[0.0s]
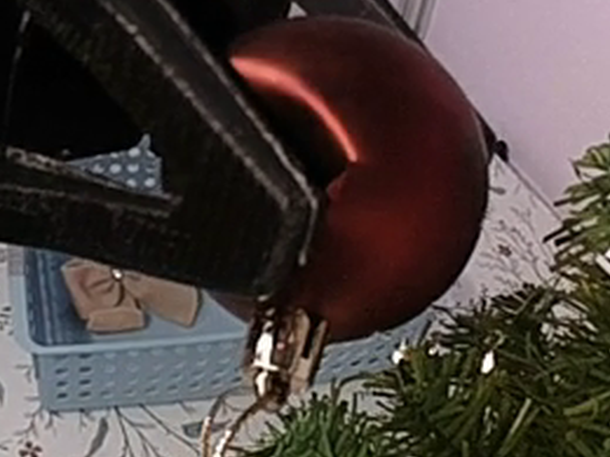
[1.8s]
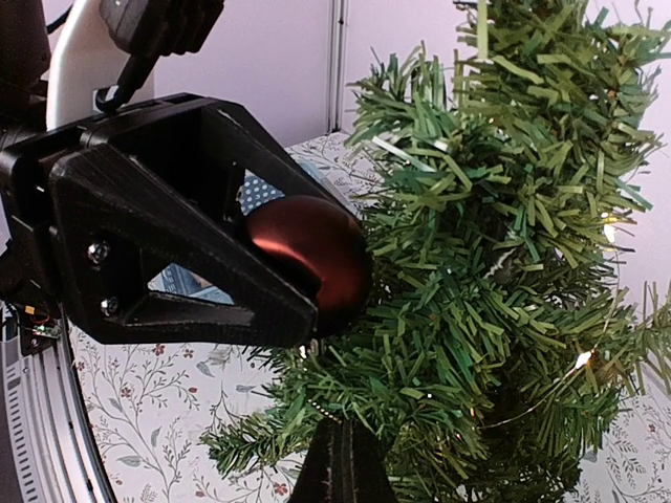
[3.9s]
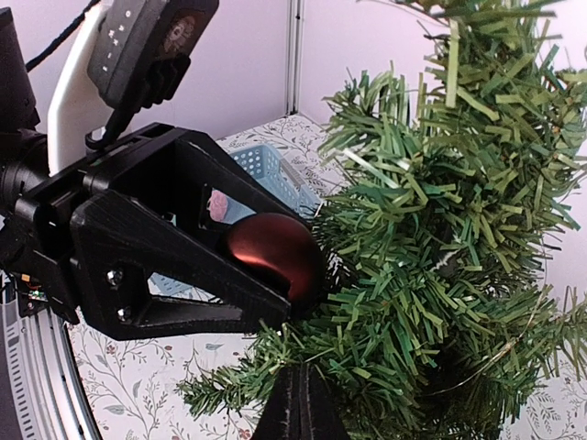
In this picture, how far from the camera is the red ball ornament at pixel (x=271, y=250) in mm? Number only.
112
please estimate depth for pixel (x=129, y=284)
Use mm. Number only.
103
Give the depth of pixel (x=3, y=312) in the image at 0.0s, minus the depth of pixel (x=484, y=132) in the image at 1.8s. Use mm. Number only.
488
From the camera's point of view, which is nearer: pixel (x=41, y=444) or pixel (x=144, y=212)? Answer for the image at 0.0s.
pixel (x=144, y=212)
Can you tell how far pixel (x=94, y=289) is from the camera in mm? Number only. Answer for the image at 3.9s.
94
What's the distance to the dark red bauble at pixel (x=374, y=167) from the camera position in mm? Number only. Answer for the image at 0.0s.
95
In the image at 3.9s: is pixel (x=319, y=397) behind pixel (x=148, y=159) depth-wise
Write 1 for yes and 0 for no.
0
